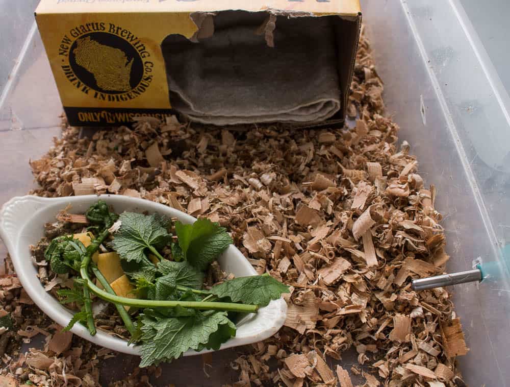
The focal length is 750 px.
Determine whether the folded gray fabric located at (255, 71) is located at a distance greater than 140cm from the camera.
no
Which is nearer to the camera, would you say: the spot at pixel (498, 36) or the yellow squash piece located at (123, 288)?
the yellow squash piece located at (123, 288)
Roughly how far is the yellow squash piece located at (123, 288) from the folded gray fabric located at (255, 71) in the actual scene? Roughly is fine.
approx. 26cm
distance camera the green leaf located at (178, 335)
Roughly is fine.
approx. 51cm
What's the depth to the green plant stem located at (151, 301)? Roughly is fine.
approx. 51cm
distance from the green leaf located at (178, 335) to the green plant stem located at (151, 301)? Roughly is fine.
approx. 3cm
